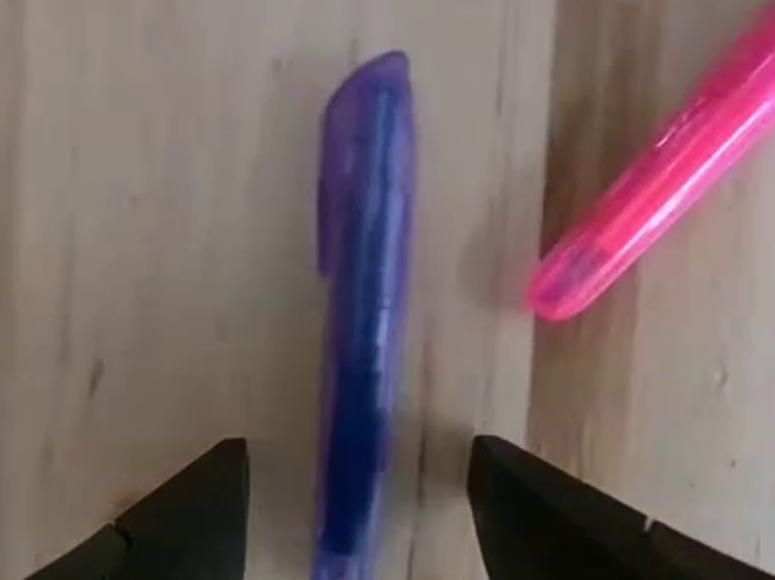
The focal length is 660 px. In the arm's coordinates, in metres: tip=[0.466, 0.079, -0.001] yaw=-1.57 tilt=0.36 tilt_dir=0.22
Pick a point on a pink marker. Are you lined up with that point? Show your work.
Pink marker: pixel (700, 149)
Spot straight below the gripper: (368, 462)
Gap right in the picture: about 0.051 m
Gap up in the picture: about 0.049 m
Picture right, in the arm's axes = (cos(yaw), sin(yaw)) = (cos(-1.57), sin(-1.57)) = (0.001, -1.000)
Picture up, in the arm's axes = (-sin(yaw), cos(yaw)) = (1.000, 0.001)
Move = gap right * picture right + gap up * picture up = 0.051 * (0.001, -1.000) + 0.049 * (1.000, 0.001) = (0.049, -0.051) m
Target = tip + move = (0.466, 0.079) + (0.049, -0.051) = (0.515, 0.028) m
Distance to move = sqrt(0.049^2 + (-0.051)^2) = 0.071 m
Lined up (within 0.02 m)? 0.071 >= 0.02, so no
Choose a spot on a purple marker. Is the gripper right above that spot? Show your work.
Purple marker: pixel (367, 332)
Spot straight below the gripper: (368, 462)
Gap right in the picture: about -0.001 m
Gap up in the picture: about 0.021 m
Picture right, in the arm's axes = (cos(yaw), sin(yaw)) = (cos(-1.57), sin(-1.57)) = (0.001, -1.000)
Picture up, in the arm's axes = (-sin(yaw), cos(yaw)) = (1.000, 0.001)
Move = gap right * picture right + gap up * picture up = -0.001 * (0.001, -1.000) + 0.021 * (1.000, 0.001) = (0.021, 0.001) m
Target = tip + move = (0.466, 0.079) + (0.021, 0.001) = (0.487, 0.080) m
Distance to move = sqrt(0.021^2 + 0.001^2) = 0.021 m
Lined up (within 0.02 m)? 0.021 >= 0.02, so no
